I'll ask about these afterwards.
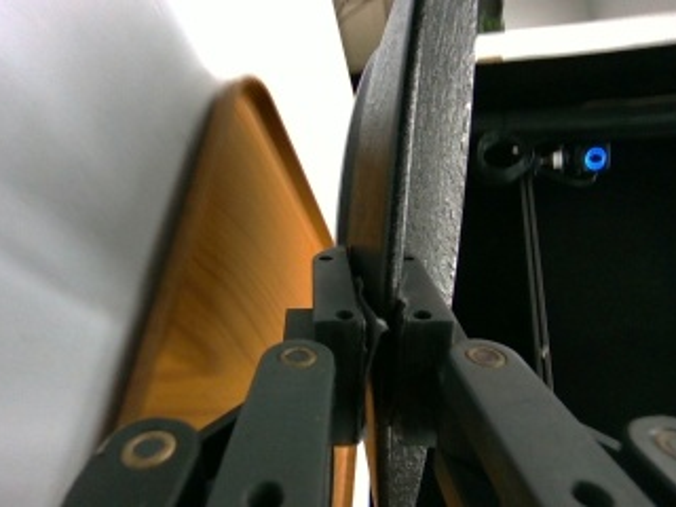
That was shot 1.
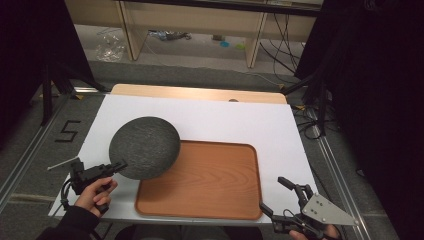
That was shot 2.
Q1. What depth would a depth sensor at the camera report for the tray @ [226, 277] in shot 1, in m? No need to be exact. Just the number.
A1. 0.22

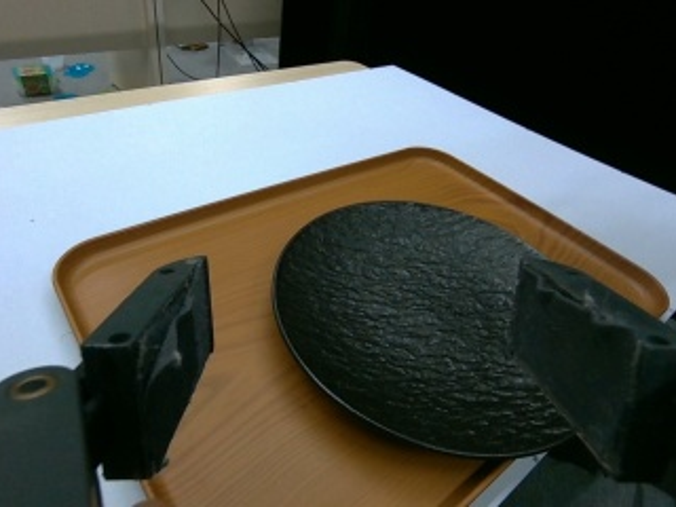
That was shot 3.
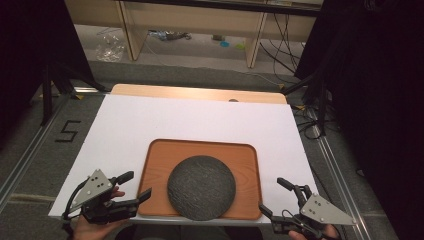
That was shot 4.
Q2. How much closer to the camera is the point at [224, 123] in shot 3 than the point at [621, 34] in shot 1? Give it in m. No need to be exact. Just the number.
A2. 1.66

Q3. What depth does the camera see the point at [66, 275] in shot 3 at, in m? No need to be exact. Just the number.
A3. 0.29

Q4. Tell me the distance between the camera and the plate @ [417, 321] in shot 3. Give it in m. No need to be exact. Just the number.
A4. 0.30

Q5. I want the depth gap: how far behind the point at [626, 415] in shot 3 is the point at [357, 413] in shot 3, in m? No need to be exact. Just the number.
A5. 0.16

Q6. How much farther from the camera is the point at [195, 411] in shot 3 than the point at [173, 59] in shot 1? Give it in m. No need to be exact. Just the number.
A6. 0.06

